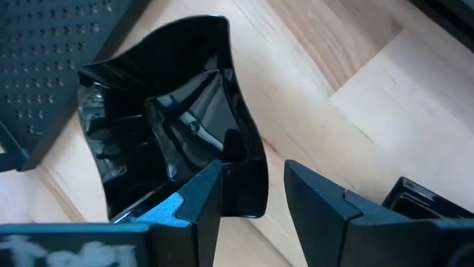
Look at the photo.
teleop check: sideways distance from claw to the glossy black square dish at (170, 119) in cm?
5.0 centimetres left.

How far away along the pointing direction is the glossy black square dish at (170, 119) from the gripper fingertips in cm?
Approx. 4.4 centimetres.

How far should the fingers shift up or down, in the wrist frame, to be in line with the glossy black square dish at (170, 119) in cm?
1.1 centimetres up.

